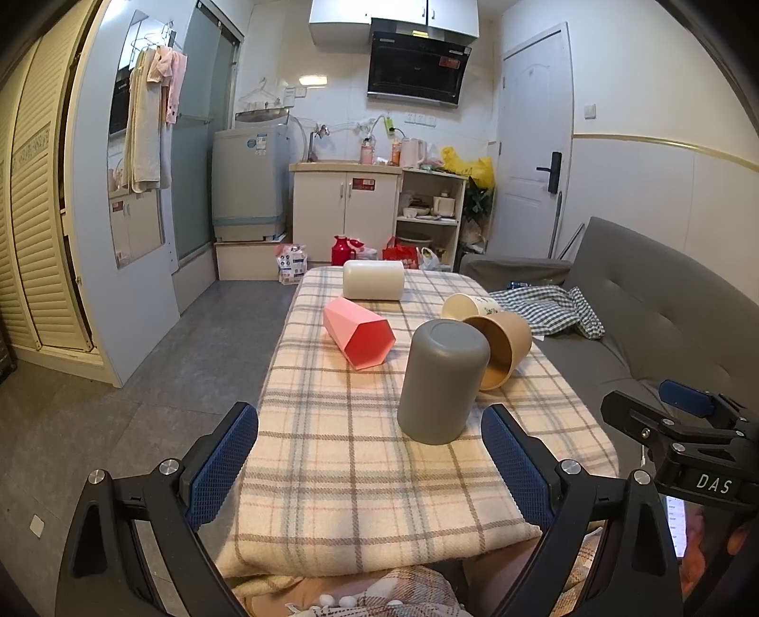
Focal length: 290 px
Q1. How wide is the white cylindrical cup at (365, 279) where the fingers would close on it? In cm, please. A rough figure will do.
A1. 7 cm.

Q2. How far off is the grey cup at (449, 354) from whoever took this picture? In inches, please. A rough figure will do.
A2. 8 in.

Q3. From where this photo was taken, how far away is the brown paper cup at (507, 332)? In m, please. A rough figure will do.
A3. 0.29 m.

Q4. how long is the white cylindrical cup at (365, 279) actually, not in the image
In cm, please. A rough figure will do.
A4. 10 cm.

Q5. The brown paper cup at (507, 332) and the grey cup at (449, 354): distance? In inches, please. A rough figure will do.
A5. 4 in.

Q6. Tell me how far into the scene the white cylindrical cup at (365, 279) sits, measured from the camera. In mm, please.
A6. 485 mm.

